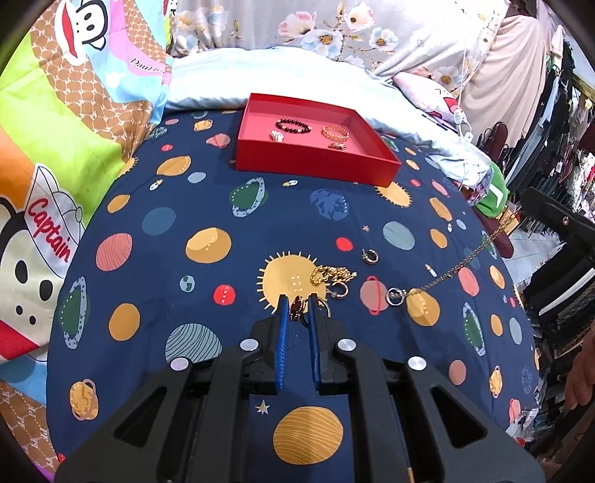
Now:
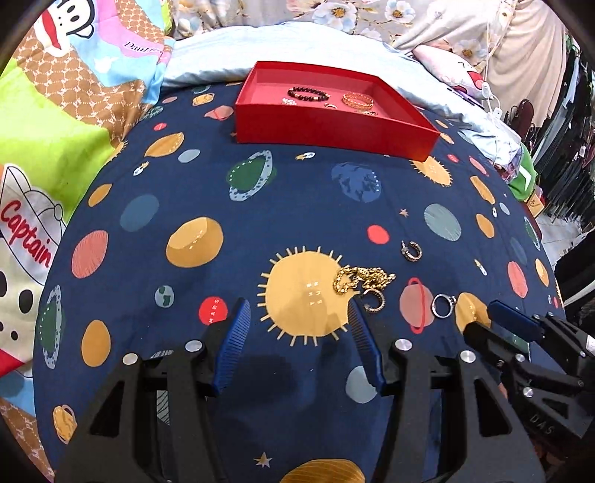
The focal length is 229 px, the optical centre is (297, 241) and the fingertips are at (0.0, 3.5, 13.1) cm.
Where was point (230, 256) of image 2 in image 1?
[236, 256]
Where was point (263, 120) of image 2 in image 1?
[258, 153]
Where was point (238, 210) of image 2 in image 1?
[240, 224]
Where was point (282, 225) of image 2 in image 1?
[273, 236]
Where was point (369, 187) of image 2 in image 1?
[339, 208]
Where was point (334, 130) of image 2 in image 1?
[313, 163]
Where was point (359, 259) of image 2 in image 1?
[329, 260]
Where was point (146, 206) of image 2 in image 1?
[164, 216]
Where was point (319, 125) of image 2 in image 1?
[302, 159]
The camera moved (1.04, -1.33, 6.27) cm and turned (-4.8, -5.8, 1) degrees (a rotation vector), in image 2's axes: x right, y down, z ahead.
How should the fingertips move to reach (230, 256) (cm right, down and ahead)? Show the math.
Match in image 1: (236, 256)
Lens distortion: small
Without the rotation = (236, 256) rotated by (4.8, 5.8, -1) degrees = (260, 238)
Disparity in x = 260 - 230 = 30 px
Pixels from centre = 260 - 297 = -37 px
Depth = (focal length * move right - pixels from centre * move ahead) / disparity = (229 * 1.04 - (-37) * 6.27) / 30 = (238.16 - (-231.99)) / 30 = 470.15 / 30 = 15.7 cm
Right of the camera = (x - centre x) * depth / focal length = (230 - 297) * 15.7 / 229 = -4.6 cm
Down from the camera = (y - centre y) * depth / focal length = (256 - 241) * 15.7 / 229 = 1.0 cm
Offset = (right, down, depth) - fingertips = (-4.6, 1.0, 15.7) - (0.0, 3.5, 13.1) = (-4.6, -2.5, 2.6) cm
Would closing now pinch that exact spot? no
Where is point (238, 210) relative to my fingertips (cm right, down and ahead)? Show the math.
Match in image 1: (240, 224)
Lens distortion: small
Without the rotation = (240, 224) rotated by (4.8, 5.8, -1) degrees = (263, 206)
Disparity in x = 263 - 238 = 25 px
Pixels from centre = 263 - 297 = -34 px
Depth = (focal length * move right - pixels from centre * move ahead) / disparity = (229 * 1.04 - (-34) * 6.27) / 25 = (238.16 - (-213.18)) / 25 = 451.34 / 25 = 18.1 cm
Right of the camera: about -4.8 cm
Down from the camera: about -2.5 cm
Offset = (right, down, depth) - fingertips = (-4.8, -2.5, 18.1) - (0.0, 3.5, 13.1) = (-4.8, -6.0, 5.0) cm
Would closing now pinch that exact spot? no
